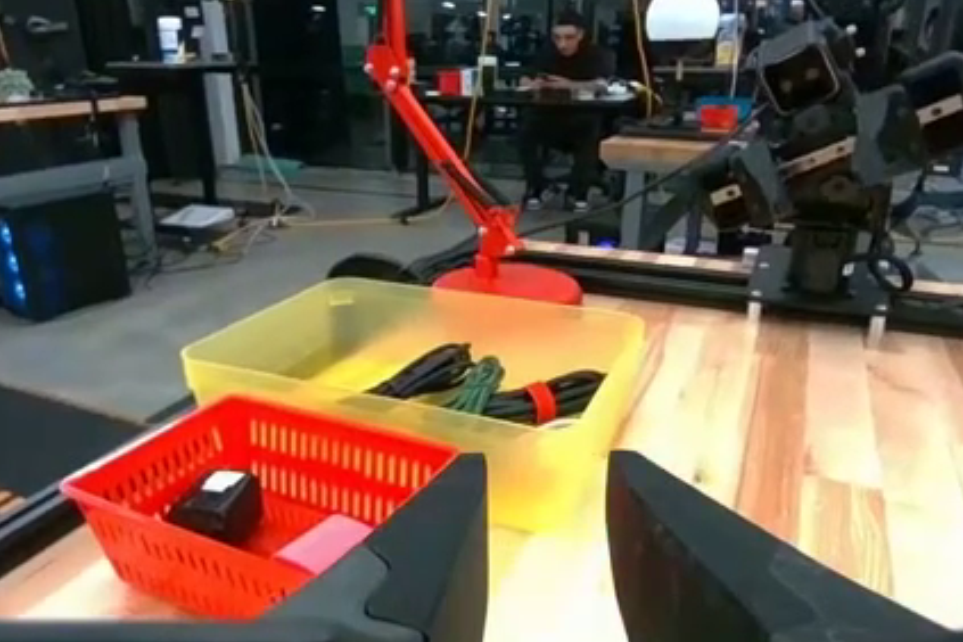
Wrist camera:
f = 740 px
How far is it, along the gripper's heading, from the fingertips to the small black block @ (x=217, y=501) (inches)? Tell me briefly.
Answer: 8.5 inches.
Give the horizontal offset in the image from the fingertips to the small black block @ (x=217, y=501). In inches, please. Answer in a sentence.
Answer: That's 5.6 inches to the left.
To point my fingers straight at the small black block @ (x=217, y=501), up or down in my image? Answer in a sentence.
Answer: Nudge it down.
